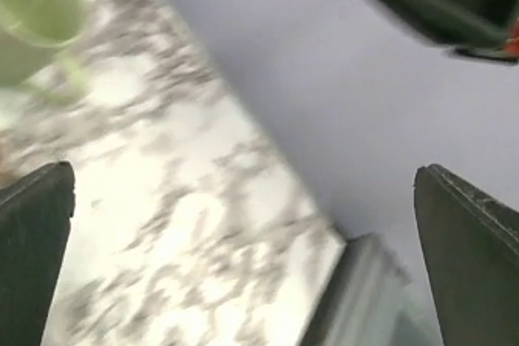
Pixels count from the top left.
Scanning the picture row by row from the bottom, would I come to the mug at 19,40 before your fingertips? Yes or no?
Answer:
no
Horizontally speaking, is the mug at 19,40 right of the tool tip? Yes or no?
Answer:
no
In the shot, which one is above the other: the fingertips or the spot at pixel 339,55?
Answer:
the spot at pixel 339,55
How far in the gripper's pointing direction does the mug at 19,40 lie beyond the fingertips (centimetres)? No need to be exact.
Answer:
approx. 24 centimetres
